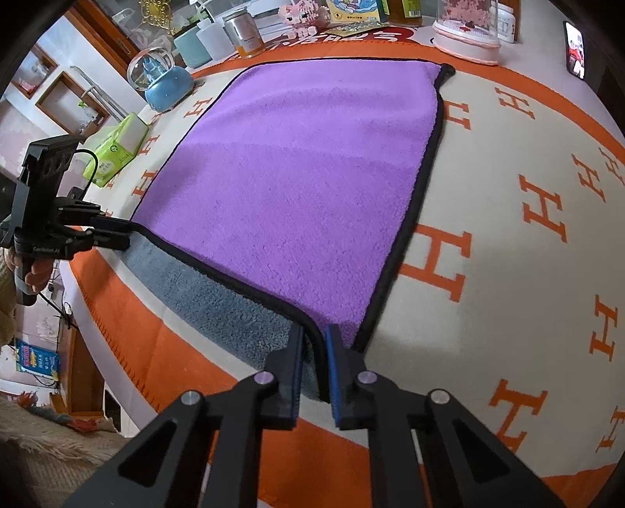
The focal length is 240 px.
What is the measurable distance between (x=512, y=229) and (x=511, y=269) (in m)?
0.03

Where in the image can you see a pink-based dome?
[466, 29]

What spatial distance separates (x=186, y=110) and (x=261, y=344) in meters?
0.40

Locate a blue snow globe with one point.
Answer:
(162,79)

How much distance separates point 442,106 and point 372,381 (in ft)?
0.72

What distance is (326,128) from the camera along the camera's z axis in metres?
0.18

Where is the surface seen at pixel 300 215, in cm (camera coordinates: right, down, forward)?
(-0.8, -3.6, 15.8)

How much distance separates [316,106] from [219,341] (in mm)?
216

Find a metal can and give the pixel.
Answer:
(244, 33)

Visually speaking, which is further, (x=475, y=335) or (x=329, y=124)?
(x=329, y=124)

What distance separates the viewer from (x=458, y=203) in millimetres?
134

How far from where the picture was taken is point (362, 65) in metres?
0.20

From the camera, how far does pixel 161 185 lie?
22.7cm

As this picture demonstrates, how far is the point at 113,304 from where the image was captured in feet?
0.67

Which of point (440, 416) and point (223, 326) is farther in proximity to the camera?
point (223, 326)

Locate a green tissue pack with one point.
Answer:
[116,148]

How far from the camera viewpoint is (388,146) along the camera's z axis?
0.512 ft

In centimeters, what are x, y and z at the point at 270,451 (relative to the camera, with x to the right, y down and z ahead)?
(-2.8, 11.7, 11.9)

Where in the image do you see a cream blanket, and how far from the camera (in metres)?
(508, 195), 0.124 metres

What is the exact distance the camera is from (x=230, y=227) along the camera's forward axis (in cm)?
17.3

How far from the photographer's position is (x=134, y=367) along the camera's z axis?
0.554ft

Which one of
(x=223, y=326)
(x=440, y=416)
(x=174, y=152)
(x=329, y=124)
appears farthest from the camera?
(x=174, y=152)
